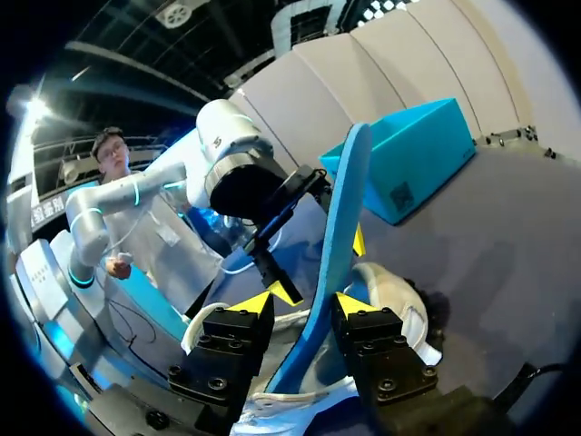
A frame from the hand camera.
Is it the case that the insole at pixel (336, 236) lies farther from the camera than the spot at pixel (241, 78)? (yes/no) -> No.
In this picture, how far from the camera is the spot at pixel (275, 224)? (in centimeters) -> 22.1 centimeters.
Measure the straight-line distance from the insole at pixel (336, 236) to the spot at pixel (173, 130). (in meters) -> 6.717 meters.
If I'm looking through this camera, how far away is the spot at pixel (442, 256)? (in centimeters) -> 20.1 centimeters.
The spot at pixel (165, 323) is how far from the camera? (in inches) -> 66.2 inches.
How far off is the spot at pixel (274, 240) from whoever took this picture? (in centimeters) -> 69.2 centimeters.
